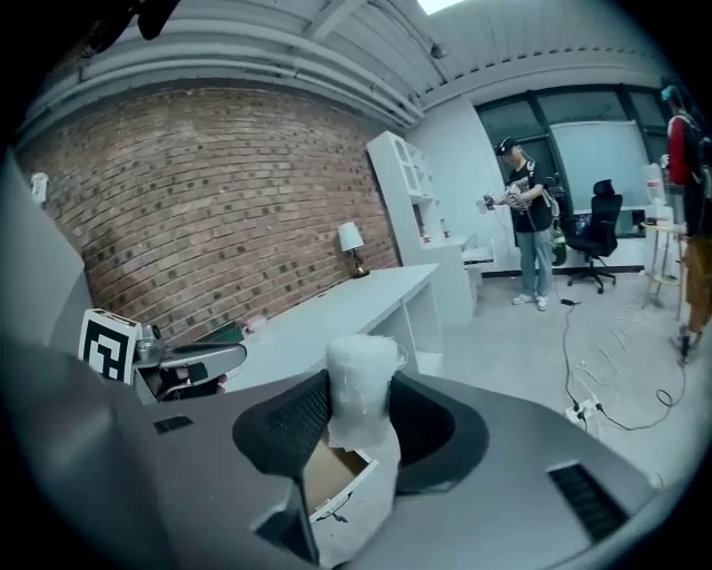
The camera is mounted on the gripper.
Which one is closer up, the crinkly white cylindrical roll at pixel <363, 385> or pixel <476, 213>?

the crinkly white cylindrical roll at pixel <363, 385>

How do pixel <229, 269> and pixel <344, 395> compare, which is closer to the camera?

pixel <344, 395>

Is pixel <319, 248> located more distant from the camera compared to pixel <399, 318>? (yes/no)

yes

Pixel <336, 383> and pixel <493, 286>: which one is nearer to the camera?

pixel <336, 383>

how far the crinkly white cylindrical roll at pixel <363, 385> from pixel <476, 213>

~272.4 cm

